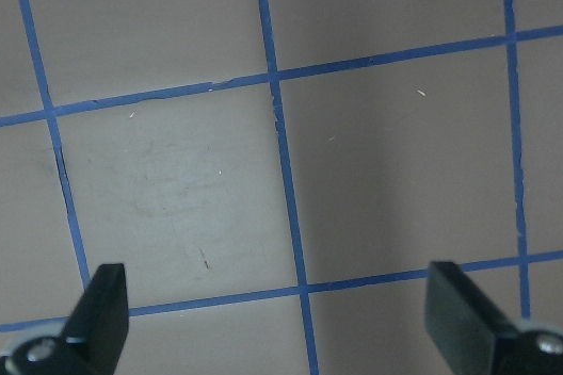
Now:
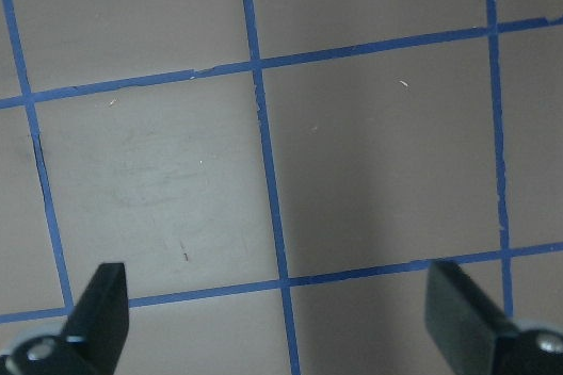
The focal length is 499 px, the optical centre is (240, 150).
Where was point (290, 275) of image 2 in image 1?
[309, 282]
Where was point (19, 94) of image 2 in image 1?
[41, 108]
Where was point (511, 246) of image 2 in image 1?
[529, 252]
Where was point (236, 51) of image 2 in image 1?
[253, 63]
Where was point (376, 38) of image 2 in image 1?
[394, 49]
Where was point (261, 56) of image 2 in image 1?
[279, 68]
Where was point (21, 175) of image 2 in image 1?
[45, 187]
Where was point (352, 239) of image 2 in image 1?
[370, 246]
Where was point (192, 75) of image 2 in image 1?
[210, 87]
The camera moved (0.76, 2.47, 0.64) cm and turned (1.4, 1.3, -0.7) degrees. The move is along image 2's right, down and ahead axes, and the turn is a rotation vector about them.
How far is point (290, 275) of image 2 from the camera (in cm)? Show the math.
Same point in image 1: (309, 282)
Lens distortion: small
Without the rotation = (309, 282) rotated by (-1.4, -1.3, 0.7) degrees = (296, 296)
Disparity in y = 296 - 275 = 21 px
Pixels from centre = 296 - 150 = 146 px
Depth = (focal length × move down - pixels from centre × move ahead) / disparity = (499 × 2.47 - 146 × 0.64) / 21 = (1232.53 - 93.44) / 21 = 1139.09 / 21 = 54.2 cm
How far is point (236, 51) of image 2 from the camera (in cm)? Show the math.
Same point in image 1: (253, 63)
Lens distortion: small
Without the rotation = (253, 63) rotated by (-1.4, -1.3, 0.7) degrees = (243, 76)
Disparity in y = 76 - 51 = 25 px
Pixels from centre = 76 - 150 = -74 px
Depth = (focal length × move down - pixels from centre × move ahead) / disparity = (499 × 2.47 - (-74) × 0.64) / 25 = (1232.53 - (-47.36)) / 25 = 1279.89 / 25 = 51.2 cm
